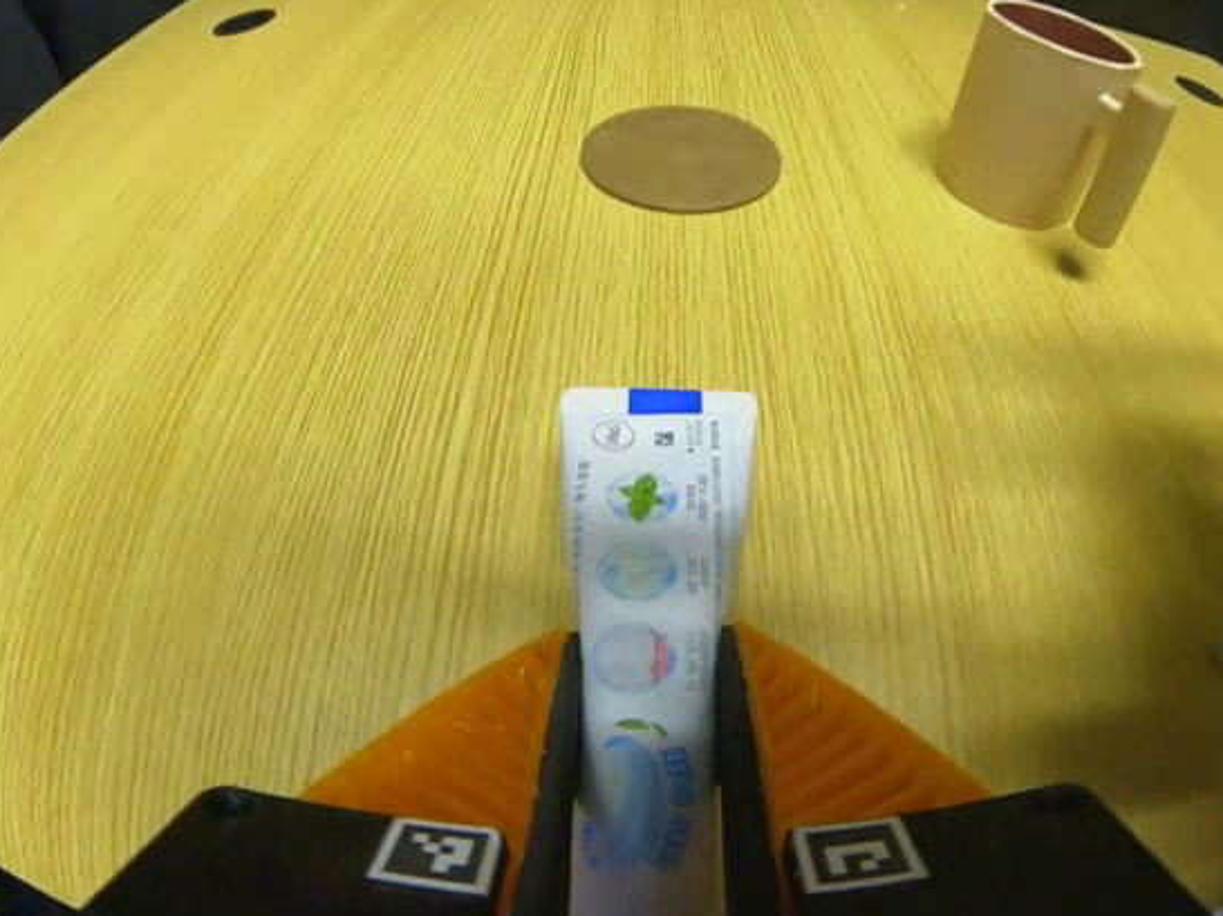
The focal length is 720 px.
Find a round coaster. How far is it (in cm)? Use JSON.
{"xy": [682, 155], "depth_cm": 30.4}
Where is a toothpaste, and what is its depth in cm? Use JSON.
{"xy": [655, 585], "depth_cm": 12.8}
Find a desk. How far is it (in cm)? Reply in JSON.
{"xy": [175, 428], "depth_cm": 19.8}
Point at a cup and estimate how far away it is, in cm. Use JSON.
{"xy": [1040, 115], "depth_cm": 24.2}
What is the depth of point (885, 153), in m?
0.32
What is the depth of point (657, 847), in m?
0.10
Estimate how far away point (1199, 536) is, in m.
0.19
